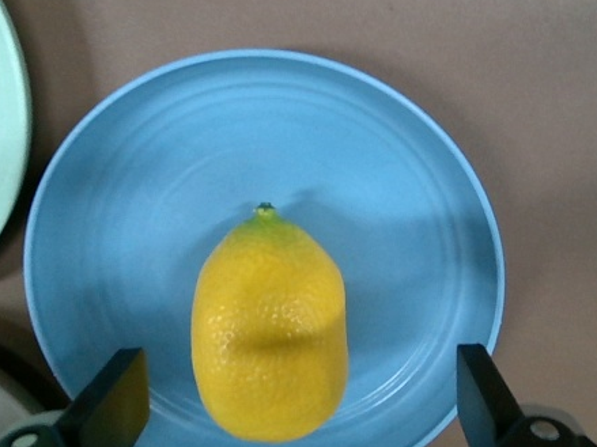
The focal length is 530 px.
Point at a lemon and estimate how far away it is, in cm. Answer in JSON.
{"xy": [269, 305], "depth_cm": 17.8}
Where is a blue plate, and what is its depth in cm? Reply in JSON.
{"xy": [215, 135], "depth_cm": 21.5}
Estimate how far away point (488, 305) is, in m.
0.215
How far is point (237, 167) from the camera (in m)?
0.218
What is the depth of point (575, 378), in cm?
24.5
